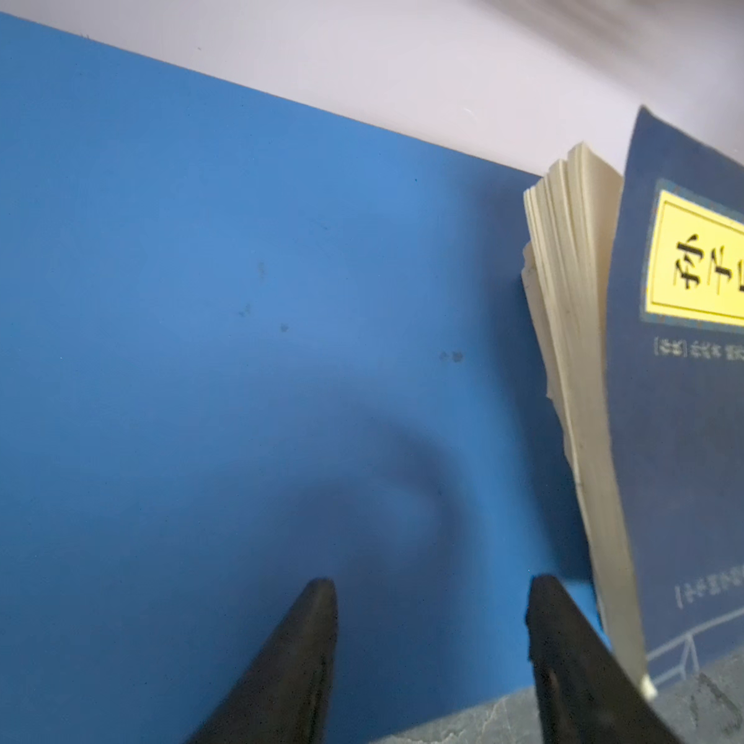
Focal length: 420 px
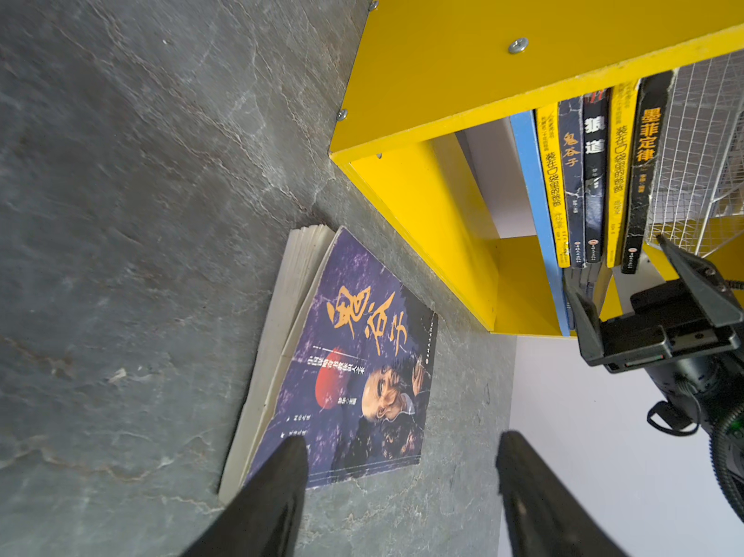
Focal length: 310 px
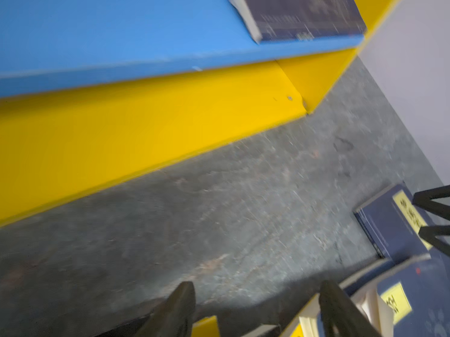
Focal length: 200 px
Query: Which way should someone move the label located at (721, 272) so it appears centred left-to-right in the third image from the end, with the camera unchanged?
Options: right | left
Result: left
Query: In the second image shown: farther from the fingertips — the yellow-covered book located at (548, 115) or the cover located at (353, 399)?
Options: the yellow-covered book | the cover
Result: the yellow-covered book
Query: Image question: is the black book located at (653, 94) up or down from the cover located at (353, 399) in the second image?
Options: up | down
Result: up
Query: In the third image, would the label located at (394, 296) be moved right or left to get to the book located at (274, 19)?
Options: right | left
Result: left
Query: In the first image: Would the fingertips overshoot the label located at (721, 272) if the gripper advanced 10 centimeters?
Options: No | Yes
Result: Yes
